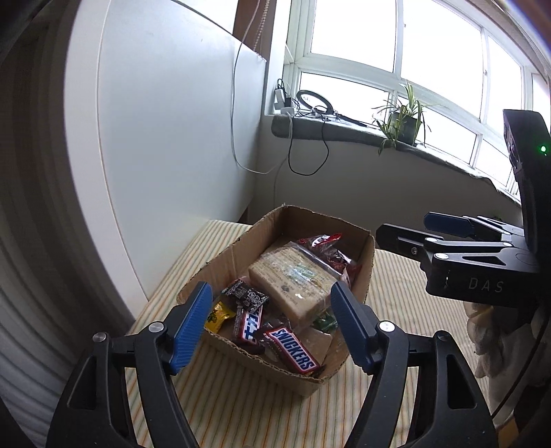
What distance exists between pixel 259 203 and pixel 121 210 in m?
0.654

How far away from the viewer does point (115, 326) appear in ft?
0.698

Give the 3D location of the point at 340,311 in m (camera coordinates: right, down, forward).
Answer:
(0.035, 0.042, 0.097)

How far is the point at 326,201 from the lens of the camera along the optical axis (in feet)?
2.508

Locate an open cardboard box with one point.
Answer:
(365, 272)

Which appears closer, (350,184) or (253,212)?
(350,184)

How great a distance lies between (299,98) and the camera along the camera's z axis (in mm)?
1188

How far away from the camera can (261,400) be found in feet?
0.520

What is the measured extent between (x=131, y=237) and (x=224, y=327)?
0.154 m

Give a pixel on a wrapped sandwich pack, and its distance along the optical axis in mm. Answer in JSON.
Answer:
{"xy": [293, 279], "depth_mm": 254}

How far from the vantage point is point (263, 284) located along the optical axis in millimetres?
256

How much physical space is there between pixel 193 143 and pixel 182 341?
1.028ft

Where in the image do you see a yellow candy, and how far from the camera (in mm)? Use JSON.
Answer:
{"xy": [217, 312], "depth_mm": 229}

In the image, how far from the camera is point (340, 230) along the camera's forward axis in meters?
0.347

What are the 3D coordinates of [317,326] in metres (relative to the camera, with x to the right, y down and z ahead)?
(0.056, 0.119, 0.235)

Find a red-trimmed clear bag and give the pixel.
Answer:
[327,252]

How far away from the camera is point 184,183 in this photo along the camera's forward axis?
312 mm

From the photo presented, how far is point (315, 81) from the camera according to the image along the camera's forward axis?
116.3 centimetres

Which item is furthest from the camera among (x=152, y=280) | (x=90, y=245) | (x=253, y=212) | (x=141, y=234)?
(x=253, y=212)

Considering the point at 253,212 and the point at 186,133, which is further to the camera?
the point at 253,212

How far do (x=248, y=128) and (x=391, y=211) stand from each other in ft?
1.968
